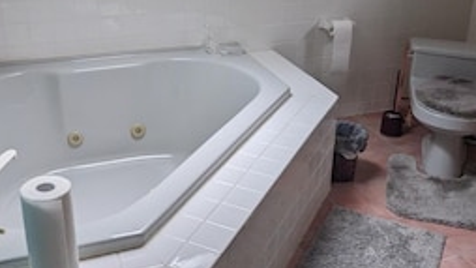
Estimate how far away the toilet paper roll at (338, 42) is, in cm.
300.0
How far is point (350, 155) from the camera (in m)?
2.689
